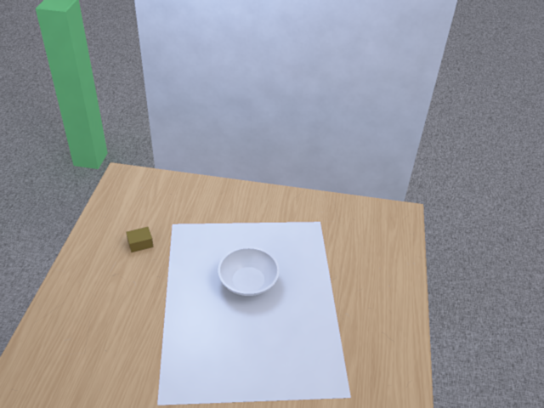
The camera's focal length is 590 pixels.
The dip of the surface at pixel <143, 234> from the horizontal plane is 0 degrees.
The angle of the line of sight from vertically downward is 47 degrees.
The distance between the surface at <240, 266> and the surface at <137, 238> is 18.1 cm.
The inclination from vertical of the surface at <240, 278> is 90 degrees.
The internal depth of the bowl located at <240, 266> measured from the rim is 2.4 cm.
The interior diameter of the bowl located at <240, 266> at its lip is 9.2 cm.
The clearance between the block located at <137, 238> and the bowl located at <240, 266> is 13.0 cm.
